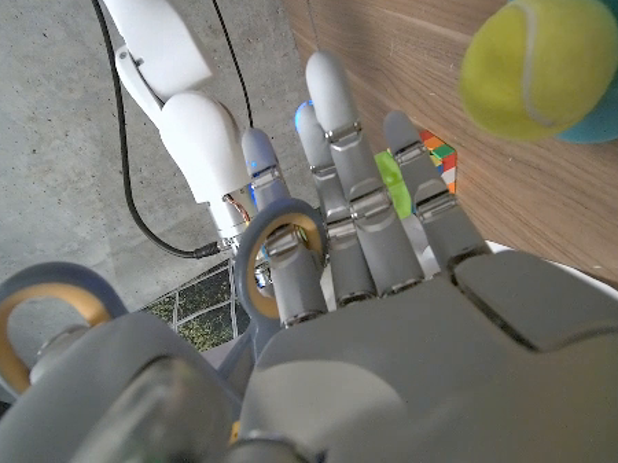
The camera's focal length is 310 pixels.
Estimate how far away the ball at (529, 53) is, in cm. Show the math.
True span ≈ 6.1 cm
Opposite edges: (492, 17), (588, 112)
Span in pixels = √((588 - 492)² + (112 - 17)²) = 135 px
Depth = focal length · true span / span in pixels = 310 · 6.1 / 135 = 14.0 cm
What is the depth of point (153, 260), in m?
1.077
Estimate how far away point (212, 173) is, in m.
0.316
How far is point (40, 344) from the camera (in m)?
1.128
